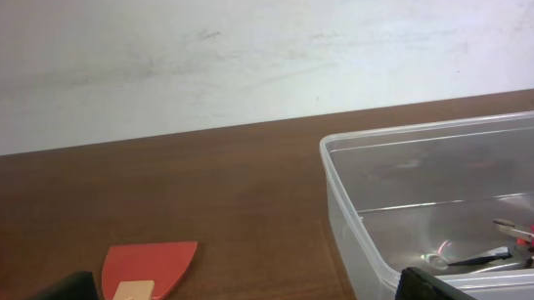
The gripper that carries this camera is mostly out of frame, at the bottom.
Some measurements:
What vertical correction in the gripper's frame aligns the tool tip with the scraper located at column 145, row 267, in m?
Down by 0.15 m.
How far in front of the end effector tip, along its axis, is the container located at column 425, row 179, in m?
0.24 m.
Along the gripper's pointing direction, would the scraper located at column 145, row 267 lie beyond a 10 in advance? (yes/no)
No.
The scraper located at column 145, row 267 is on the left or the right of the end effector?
Left.
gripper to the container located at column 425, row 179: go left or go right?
Right.
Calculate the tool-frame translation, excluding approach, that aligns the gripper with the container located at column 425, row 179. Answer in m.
Right by 0.19 m / down by 0.09 m.
